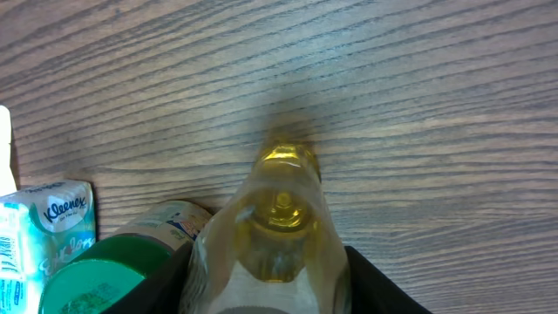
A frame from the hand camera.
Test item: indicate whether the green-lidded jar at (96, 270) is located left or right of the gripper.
left

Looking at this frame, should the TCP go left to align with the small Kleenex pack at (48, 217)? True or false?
true

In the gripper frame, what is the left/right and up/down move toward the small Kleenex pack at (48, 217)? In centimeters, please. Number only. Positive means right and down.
[-13.7, 3.3]

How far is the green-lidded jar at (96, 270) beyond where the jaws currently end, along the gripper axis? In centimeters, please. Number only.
1.7

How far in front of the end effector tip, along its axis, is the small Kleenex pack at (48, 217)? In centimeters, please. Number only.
6.5

